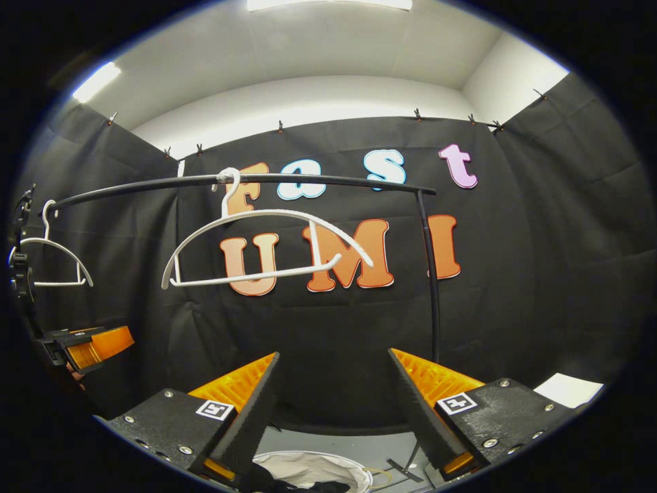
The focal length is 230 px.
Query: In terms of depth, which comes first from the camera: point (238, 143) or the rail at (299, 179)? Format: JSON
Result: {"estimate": "rail at (299, 179)"}
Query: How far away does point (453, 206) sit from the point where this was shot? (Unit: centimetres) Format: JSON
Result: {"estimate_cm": 85.1}
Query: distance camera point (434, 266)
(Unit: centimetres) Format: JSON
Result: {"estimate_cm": 41.9}
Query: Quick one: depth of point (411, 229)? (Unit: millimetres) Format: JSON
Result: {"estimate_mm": 898}
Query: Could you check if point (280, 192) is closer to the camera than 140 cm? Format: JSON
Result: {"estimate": true}
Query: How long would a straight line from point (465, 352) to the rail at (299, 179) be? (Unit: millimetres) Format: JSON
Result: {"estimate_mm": 1055}
